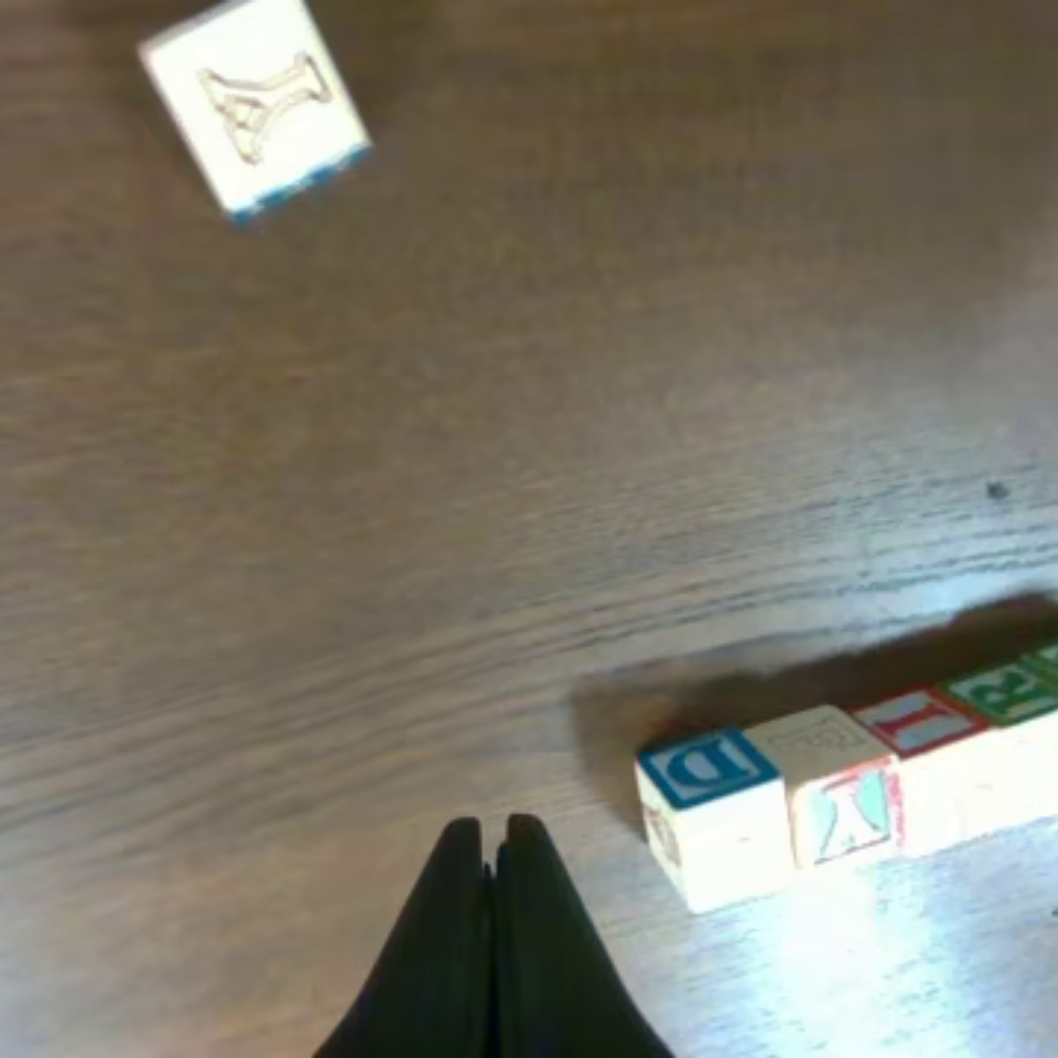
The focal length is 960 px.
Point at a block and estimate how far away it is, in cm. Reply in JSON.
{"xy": [242, 69], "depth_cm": 17.1}
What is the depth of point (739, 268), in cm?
23.3
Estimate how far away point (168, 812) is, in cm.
23.4
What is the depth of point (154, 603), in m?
0.221
